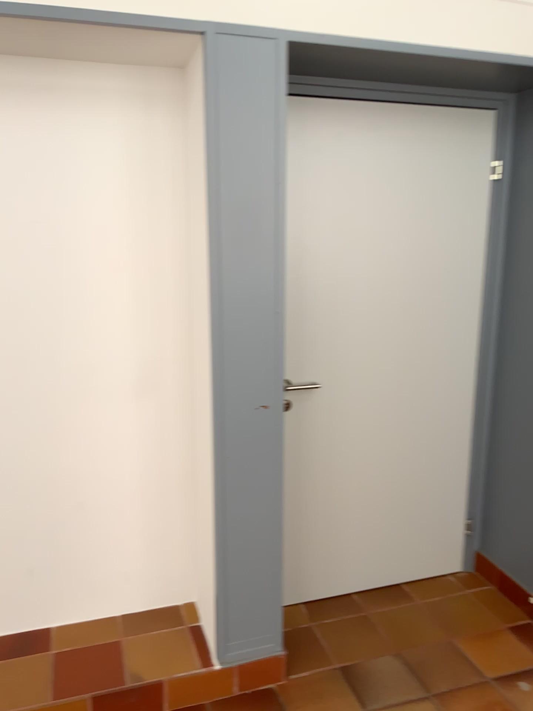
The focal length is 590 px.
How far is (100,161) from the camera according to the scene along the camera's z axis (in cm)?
202

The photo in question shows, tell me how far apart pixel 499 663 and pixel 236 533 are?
1.17 meters

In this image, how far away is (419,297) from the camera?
2.52m

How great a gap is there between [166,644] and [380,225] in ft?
5.94

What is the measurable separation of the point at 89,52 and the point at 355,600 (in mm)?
2381

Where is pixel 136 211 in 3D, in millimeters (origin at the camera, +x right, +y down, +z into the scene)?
(-460, -485, 2090)

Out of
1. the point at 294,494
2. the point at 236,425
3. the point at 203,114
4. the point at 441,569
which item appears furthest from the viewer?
the point at 441,569

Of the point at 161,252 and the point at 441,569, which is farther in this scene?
the point at 441,569

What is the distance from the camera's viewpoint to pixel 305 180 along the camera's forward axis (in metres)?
2.27

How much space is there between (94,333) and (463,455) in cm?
177

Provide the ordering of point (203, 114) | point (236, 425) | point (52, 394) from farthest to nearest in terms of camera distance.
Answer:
point (52, 394) > point (236, 425) > point (203, 114)

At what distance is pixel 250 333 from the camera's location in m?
1.92

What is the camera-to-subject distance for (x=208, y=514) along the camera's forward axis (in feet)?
6.66

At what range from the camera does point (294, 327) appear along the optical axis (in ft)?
7.76

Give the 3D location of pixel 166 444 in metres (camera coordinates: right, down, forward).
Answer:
(-0.38, 0.38, 2.29)

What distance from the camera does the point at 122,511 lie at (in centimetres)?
229

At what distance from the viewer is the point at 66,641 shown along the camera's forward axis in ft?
7.10

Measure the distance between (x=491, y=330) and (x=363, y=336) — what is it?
1.94ft

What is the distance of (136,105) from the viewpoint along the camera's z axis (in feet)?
6.64

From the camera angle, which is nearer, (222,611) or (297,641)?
(222,611)

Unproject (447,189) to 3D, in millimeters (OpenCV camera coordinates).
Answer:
(758, -663, 2457)

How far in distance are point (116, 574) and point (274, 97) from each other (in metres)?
1.85
